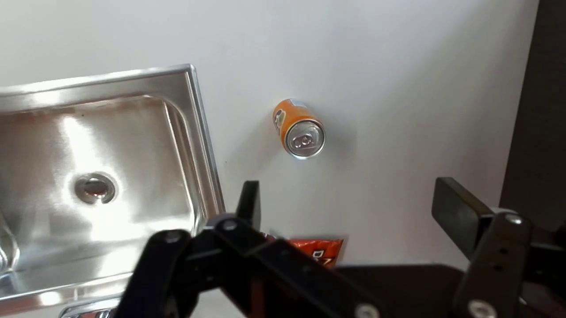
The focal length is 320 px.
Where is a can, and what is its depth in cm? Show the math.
Location: (299, 127)
Edges: (279, 136), (318, 119)
Span in the image = sqrt((318 - 279)^2 + (136 - 119)^2) = 43 px
True span ≈ 5.3 cm
Depth = focal length * true span / span in the image = 320 * 5.3 / 43 = 39.4 cm
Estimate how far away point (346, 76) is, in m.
0.481
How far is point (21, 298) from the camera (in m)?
0.545
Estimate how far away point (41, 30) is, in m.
0.397
